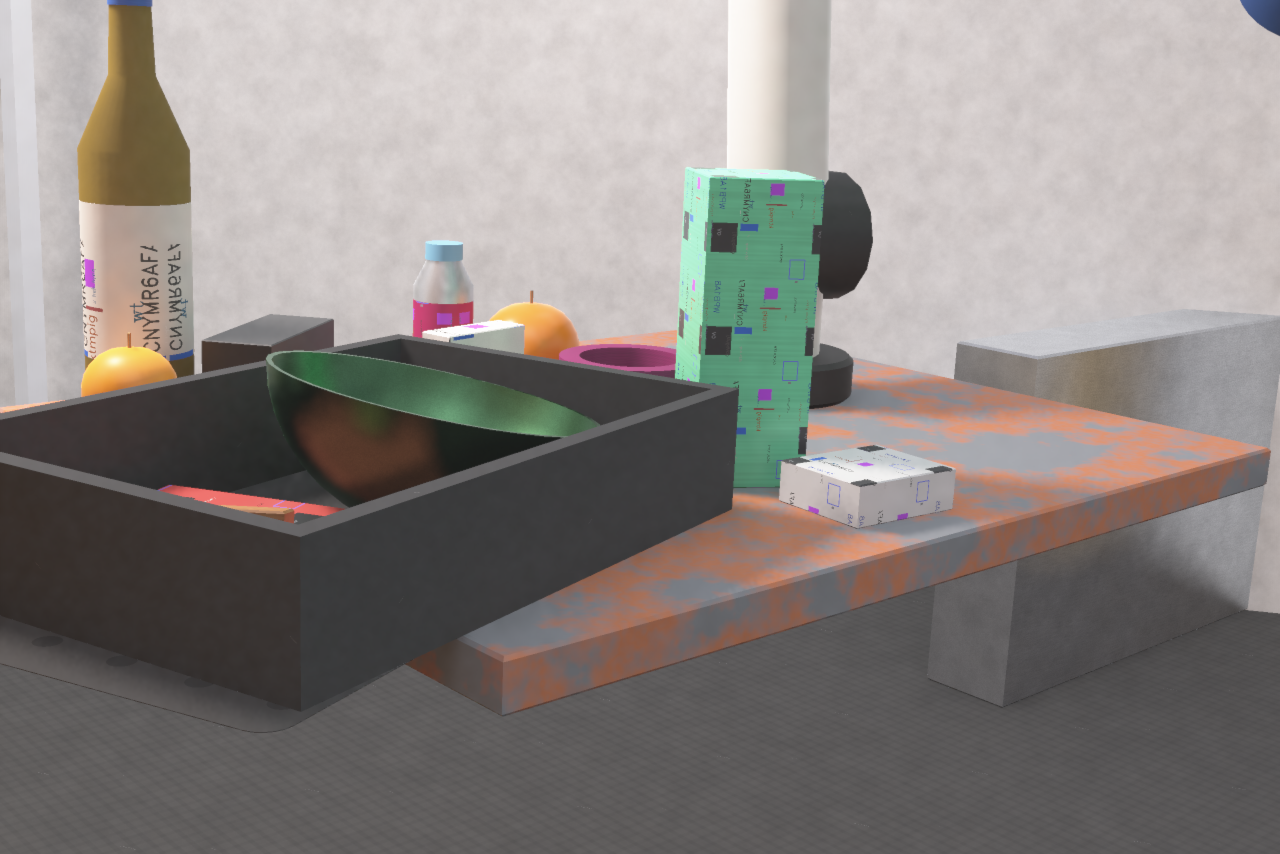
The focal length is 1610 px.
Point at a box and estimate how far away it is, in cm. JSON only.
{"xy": [752, 305], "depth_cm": 99.9}
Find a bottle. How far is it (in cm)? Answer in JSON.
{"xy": [135, 205], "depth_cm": 110.7}
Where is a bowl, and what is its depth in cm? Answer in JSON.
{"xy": [395, 440], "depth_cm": 80.9}
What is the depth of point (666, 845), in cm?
219.3
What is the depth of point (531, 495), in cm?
78.3
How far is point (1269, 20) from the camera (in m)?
0.869
